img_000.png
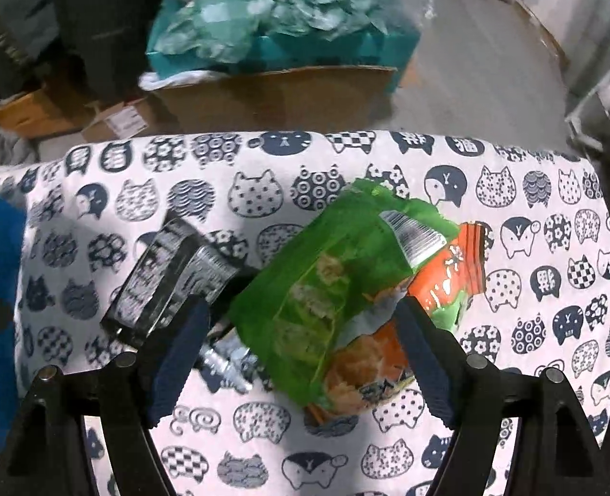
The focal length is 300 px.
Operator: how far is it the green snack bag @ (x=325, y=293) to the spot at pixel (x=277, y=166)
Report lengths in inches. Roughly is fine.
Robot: 5
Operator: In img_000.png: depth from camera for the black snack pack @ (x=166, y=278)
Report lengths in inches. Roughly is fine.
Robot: 7
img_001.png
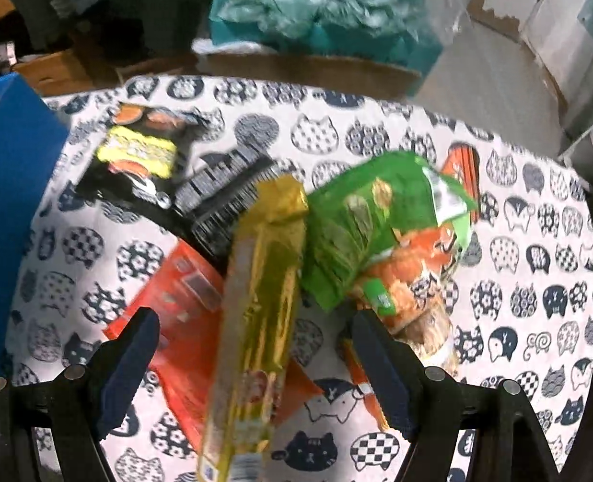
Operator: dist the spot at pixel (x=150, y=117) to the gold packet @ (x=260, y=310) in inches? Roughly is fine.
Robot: 7
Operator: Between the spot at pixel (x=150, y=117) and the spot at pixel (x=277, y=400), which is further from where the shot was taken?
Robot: spot at pixel (x=150, y=117)
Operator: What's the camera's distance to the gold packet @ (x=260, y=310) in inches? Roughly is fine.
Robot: 6
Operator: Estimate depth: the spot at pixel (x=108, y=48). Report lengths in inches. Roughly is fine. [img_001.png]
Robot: 23
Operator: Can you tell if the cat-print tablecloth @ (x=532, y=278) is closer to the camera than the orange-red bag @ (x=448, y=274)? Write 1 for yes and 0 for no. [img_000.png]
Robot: 0
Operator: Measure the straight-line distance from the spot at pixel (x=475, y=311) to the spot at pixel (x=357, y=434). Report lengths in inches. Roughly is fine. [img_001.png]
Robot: 6
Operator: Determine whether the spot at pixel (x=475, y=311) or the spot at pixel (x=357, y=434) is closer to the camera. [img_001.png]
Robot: spot at pixel (x=357, y=434)
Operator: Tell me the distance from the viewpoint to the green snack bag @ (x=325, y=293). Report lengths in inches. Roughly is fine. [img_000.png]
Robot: 5
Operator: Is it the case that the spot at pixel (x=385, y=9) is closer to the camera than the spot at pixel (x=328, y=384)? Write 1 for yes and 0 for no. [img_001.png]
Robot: 0
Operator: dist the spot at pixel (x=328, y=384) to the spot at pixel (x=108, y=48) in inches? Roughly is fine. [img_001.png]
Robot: 37
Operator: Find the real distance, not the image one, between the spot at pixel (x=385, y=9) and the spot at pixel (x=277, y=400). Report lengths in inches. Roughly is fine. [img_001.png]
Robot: 16
